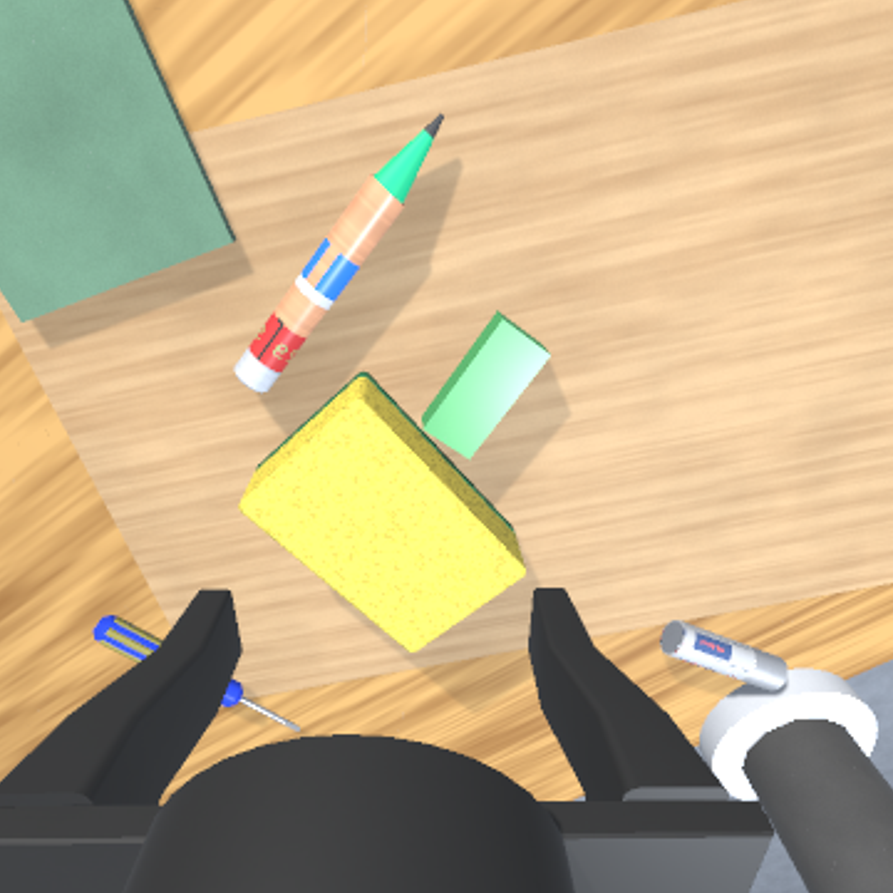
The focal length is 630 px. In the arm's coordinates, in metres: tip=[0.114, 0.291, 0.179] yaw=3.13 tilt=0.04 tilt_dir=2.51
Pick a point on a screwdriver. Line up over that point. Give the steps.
Screwdriver: at (145, 641)
Where the gripper would land: (391, 452)
Error right in the picture ≈ -0.121 m
Error up in the picture ≈ -0.106 m
Picture right, in the arm's axes = (cos(yaw), sin(yaw)) = (cos(3.13), sin(3.13)) = (-1.000, 0.012)
Picture up, in the arm's axes = (-sin(yaw), cos(yaw)) = (-0.012, -1.000)
Move = error right · picture right + error up · picture up = -0.121 · (-1.000, 0.012) + (-0.106) · (-0.012, -1.000) = (0.122, 0.105) m
Target = tip + move = (0.114, 0.291) + (0.122, 0.105) = (0.236, 0.396) m
Distance to move = √(0.122² + 0.105²) = 0.161 m
Already lined up (within 0.02 m)? 0.161 ≥ 0.02, so no
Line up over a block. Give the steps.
Block: at (484, 385)
Where the gripper would land: (391, 452)
Error right in the picture ≈ 0.035 m
Error up in the picture ≈ 0.017 m
Picture right, in the arm's axes = (cos(yaw), sin(yaw)) = (cos(3.13), sin(3.13)) = (-1.000, 0.012)
Picture up, in the arm's axes = (-sin(yaw), cos(yaw)) = (-0.012, -1.000)
Move = error right · picture right + error up · picture up = 0.035 · (-1.000, 0.012) + 0.017 · (-0.012, -1.000) = (-0.035, -0.017) m
Target = tip + move = (0.114, 0.291) + (-0.035, -0.017) = (0.079, 0.274) m
Distance to move = √((-0.035)² + (-0.017)²) = 0.039 m
Already lined up (within 0.02 m)? 0.039 ≥ 0.02, so no
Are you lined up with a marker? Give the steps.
Marker: at (333, 264)
Where the gripper would land: (391, 452)
Error right in the picture ≈ -0.018 m
Error up in the picture ≈ 0.060 m
Picture right, in the arm's axes = (cos(yaw), sin(yaw)) = (cos(3.13), sin(3.13)) = (-1.000, 0.012)
Picture up, in the arm's axes = (-sin(yaw), cos(yaw)) = (-0.012, -1.000)
Move = error right · picture right + error up · picture up = -0.018 · (-1.000, 0.012) + 0.060 · (-0.012, -1.000) = (0.017, -0.060) m
Target = tip + move = (0.114, 0.291) + (0.017, -0.060) = (0.131, 0.231) m
Distance to move = √(0.017² + (-0.060)²) = 0.062 m
Lined up (within 0.02 m)? 0.062 ≥ 0.02, so no
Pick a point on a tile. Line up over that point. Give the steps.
Tile: at (45, 127)
Where the gripper would land: (391, 452)
Error right in the picture ≈ -0.105 m
Error up in the picture ≈ 0.099 m
Picture right, in the arm's axes = (cos(yaw), sin(yaw)) = (cos(3.13), sin(3.13)) = (-1.000, 0.012)
Picture up, in the arm's axes = (-sin(yaw), cos(yaw)) = (-0.012, -1.000)
Move = error right · picture right + error up · picture up = -0.105 · (-1.000, 0.012) + 0.099 · (-0.012, -1.000) = (0.104, -0.100) m
Target = tip + move = (0.114, 0.291) + (0.104, -0.100) = (0.218, 0.191) m
Distance to move = √(0.104² + (-0.100)²) = 0.144 m
Already lined up (within 0.02 m)? 0.144 ≥ 0.02, so no
